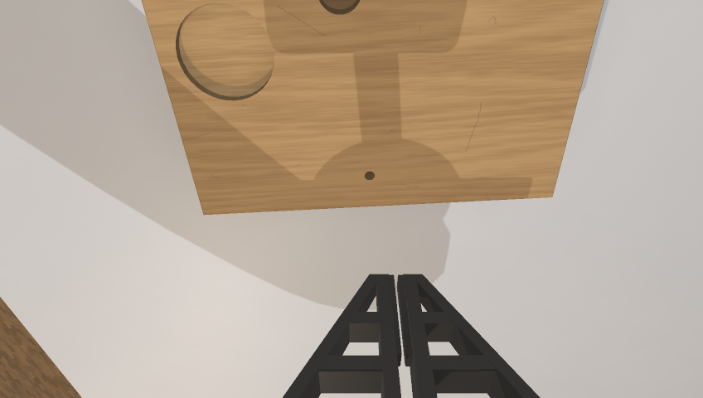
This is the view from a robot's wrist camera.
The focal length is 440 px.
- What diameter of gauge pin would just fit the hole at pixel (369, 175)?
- 0.4 centimetres
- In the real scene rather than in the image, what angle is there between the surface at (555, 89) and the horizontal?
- 0°
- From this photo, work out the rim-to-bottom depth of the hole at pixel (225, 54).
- 0.4 centimetres
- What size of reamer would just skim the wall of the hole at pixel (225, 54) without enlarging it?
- 3.5 centimetres
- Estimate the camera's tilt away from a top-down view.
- 35°
